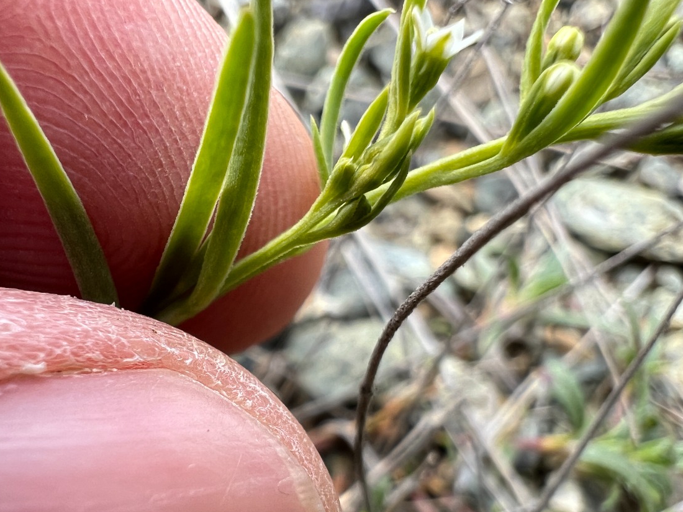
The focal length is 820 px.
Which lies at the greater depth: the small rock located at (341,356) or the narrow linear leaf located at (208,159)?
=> small rock
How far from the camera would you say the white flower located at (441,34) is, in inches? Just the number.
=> 1.2
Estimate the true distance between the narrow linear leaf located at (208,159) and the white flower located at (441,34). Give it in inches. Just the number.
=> 0.4
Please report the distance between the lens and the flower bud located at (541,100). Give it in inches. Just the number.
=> 1.2
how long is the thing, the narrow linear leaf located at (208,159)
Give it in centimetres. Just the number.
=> 1.2
